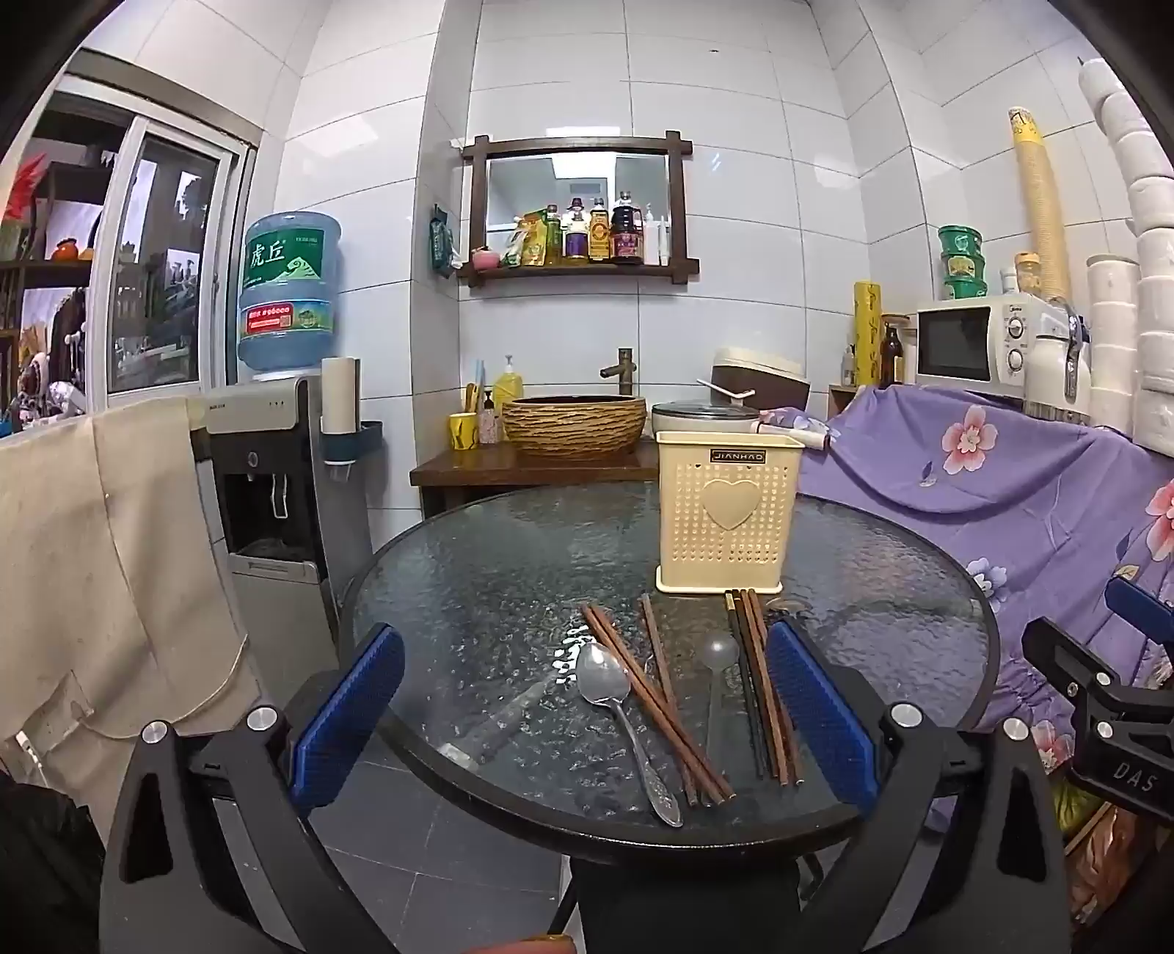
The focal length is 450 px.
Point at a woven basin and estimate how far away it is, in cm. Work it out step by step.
Position in the image: (574, 426)
Opposite edges: (502, 427), (643, 427)
Span in pixels = 643 - 502 = 141 px
True span ≈ 35.8 cm
Depth = focal length * true span / span in pixels = 450 * 35.8 / 141 = 114.3 cm
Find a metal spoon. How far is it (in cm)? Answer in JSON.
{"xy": [624, 720], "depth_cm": 27.1}
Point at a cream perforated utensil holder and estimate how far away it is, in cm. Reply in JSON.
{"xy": [723, 511], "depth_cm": 41.6}
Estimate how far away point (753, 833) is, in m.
0.170
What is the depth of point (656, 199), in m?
1.273
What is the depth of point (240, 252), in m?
0.822
